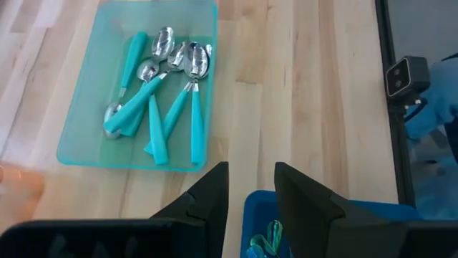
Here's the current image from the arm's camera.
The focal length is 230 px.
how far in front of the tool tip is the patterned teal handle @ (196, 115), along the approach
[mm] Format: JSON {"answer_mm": 232}
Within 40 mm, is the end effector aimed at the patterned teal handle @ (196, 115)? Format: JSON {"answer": false}
